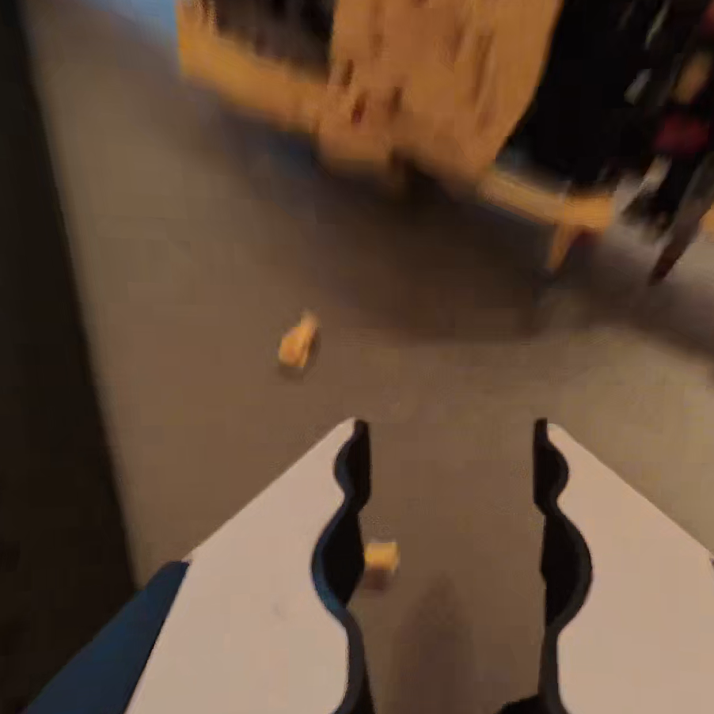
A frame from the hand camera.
Checking: how far is pixel 161,338 from my camera right now?
250 mm

Compute the depth of pixel 209,134 in camera coordinates.
297 mm

Tell me the distance from the viewpoint to pixel 243,139.
293 mm

Can you tell how far pixel 614,289 is from the camera?
228 mm

Distance of pixel 702,314 from the lens?
217 mm

Which of these two is further from the camera: pixel 422,219, pixel 256,598?
pixel 422,219

What's the 3D distance pixel 161,338 to pixel 256,598?
178 mm

If I drew a straight line from pixel 614,289 to pixel 422,219, how long would it be?
77 mm

